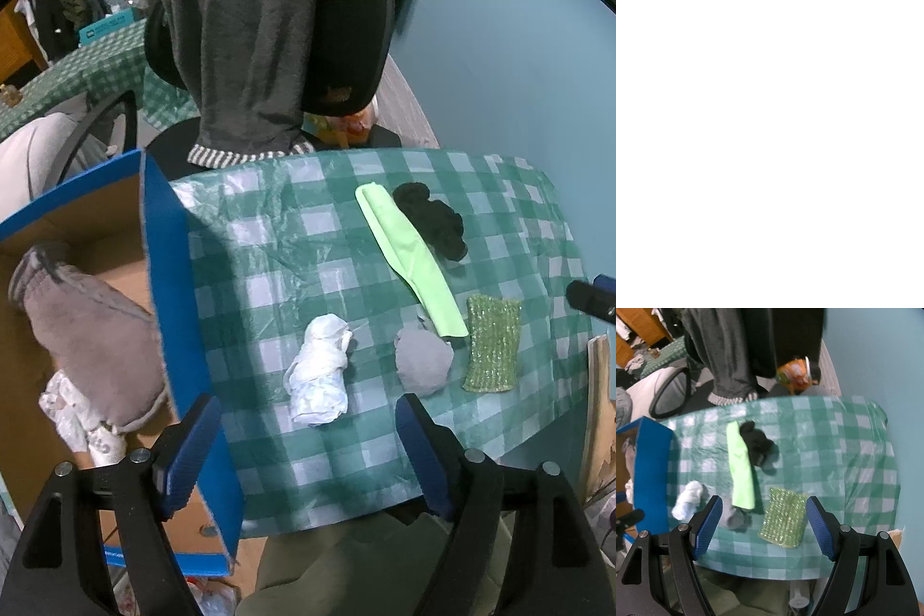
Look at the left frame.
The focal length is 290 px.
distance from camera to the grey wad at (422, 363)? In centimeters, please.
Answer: The grey wad at (422, 363) sits 23.3 centimeters from the camera.
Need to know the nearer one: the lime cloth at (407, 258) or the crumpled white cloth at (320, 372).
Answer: In this photo, of the lime cloth at (407, 258) and the crumpled white cloth at (320, 372), the one closer to the camera is the crumpled white cloth.
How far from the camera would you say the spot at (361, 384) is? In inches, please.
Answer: Measured from the camera, the spot at (361, 384) is 10.4 inches away.
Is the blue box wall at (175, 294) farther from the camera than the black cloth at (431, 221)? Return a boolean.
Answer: False
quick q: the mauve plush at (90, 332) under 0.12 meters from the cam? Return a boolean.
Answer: False
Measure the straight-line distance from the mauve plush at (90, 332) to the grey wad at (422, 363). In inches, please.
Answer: The segment joining the mauve plush at (90, 332) and the grey wad at (422, 363) has a length of 11.7 inches.
